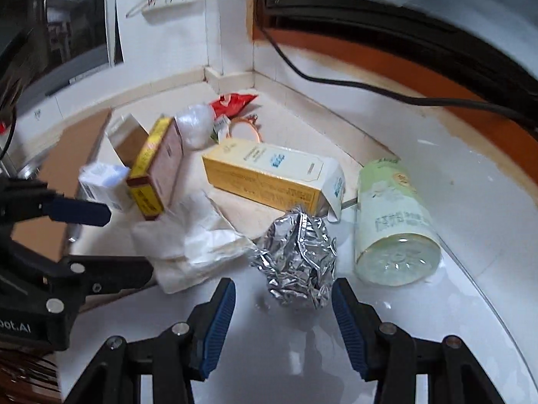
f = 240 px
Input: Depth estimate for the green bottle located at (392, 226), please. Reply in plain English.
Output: Estimated at 5.5 in.
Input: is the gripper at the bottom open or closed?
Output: open
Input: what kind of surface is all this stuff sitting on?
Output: a shiny white countertop
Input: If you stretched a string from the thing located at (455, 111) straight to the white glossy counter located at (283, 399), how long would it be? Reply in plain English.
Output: Around 10.1 in, point to point.
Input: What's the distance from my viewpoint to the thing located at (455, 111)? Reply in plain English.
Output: Somewhere near 5.7 in.
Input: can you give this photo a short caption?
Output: robot gripper reaching toward counter clutter
